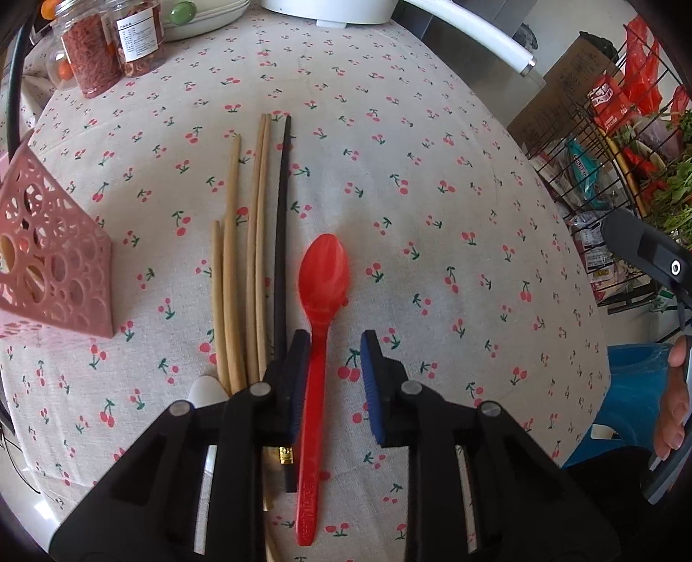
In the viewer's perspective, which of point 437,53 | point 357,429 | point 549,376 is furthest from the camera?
point 437,53

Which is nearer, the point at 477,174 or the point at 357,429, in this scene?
the point at 357,429

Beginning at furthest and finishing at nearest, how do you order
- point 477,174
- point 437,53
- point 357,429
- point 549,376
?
1. point 437,53
2. point 477,174
3. point 549,376
4. point 357,429

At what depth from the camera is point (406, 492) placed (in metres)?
0.113

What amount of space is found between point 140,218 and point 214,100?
0.121 m

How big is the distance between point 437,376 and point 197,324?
5.49 inches

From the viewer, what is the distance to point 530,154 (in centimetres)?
33.4

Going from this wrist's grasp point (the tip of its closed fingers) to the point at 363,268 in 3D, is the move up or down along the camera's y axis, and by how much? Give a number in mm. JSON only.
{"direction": "up", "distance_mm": 37}

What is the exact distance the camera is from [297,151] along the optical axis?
0.173 meters

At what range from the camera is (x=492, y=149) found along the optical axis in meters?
0.225

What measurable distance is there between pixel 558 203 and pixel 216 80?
18.83 inches

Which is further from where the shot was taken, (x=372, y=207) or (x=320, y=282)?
(x=372, y=207)

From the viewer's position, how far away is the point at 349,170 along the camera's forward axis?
0.175 meters

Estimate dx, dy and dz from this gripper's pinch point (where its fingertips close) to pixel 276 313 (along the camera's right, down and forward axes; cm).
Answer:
(-3.0, -1.3, 0.4)

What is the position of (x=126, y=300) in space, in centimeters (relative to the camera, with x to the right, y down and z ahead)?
(-12.1, 1.7, 12.0)

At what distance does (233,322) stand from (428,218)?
14.1 centimetres

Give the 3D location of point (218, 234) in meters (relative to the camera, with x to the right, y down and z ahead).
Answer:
(-0.065, -0.021, 0.139)

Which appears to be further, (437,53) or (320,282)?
(437,53)

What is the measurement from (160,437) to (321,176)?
0.544ft

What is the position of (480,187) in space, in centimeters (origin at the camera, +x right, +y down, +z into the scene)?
(12.7, -7.4, 19.9)

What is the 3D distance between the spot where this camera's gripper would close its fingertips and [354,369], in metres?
0.020

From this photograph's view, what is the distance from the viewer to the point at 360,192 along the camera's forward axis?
0.561 ft

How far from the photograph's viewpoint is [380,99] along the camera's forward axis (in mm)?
213

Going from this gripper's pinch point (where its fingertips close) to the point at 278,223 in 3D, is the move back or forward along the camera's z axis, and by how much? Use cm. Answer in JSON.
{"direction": "forward", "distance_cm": 2.0}

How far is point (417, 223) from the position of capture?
172mm

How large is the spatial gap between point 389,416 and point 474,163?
0.230 m

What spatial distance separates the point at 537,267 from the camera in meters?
0.183
